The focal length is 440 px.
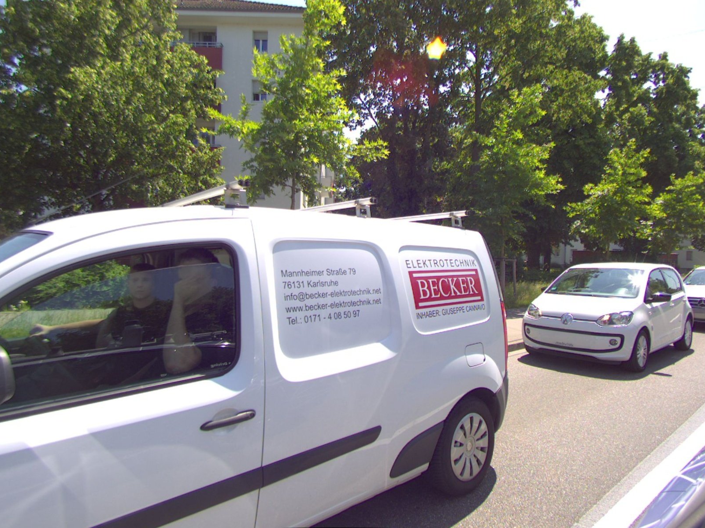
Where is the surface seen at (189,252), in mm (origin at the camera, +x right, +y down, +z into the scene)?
(-768, -53, 2035)

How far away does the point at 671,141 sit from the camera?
31864mm

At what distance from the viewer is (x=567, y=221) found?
24552 millimetres

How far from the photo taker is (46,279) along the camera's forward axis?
1480mm

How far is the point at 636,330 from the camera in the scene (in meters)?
5.97

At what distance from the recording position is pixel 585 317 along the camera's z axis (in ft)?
20.8

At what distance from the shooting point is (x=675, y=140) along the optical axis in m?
32.1

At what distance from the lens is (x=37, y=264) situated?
146 centimetres

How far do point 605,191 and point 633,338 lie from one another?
13963mm

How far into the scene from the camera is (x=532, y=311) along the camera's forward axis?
23.0 ft

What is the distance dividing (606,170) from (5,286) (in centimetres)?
2706

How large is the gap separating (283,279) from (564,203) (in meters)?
26.1

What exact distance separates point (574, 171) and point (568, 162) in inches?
41.6

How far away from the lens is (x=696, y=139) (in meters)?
32.8

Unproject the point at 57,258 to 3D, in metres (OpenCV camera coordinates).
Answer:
(-1.03, -0.02, 1.49)

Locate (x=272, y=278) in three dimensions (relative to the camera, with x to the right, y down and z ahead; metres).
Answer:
(-0.36, 0.06, 1.98)

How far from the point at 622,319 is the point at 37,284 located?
681 cm

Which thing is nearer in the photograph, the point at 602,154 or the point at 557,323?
the point at 557,323

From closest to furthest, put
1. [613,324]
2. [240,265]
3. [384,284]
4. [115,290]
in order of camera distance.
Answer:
1. [115,290]
2. [240,265]
3. [384,284]
4. [613,324]

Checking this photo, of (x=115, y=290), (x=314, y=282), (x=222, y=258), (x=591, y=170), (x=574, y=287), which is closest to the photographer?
(x=115, y=290)

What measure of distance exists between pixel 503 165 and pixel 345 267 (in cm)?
1196

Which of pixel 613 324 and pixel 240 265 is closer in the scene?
pixel 240 265

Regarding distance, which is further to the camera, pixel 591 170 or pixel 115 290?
pixel 591 170
